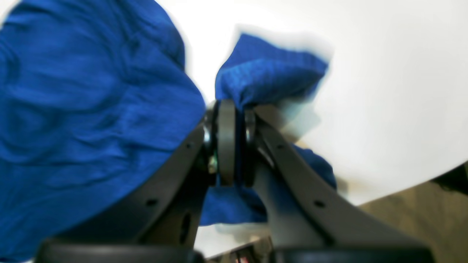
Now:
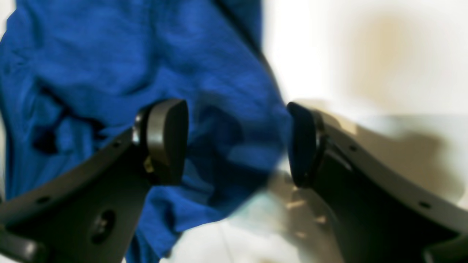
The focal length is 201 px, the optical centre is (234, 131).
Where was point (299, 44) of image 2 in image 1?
[209, 90]
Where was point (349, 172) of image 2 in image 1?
on the gripper
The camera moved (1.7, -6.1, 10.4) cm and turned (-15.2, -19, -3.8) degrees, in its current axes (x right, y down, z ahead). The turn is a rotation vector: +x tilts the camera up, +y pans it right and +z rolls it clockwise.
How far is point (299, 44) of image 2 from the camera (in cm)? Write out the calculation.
In image 1: (209, 90)
Lens distortion: small
Corrected for the turn = (209, 90) rotated by (15.2, 19, 3.8) degrees = (283, 29)
Parallax in x = 283 - 299 = -16 px
Pixels from centre = 283 - 234 = 49 px
Depth = (focal length * move right - pixels from centre * move ahead) / parallax = (201 * 1.7 - 49 * 10.4) / (-16) = (341.7 - 509.6) / (-16) = -167.9 / (-16) = 10.5 cm
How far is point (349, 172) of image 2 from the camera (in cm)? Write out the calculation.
In image 1: it moves with the camera, so can't triangulate
Depth by eye ≈ 6.5 cm
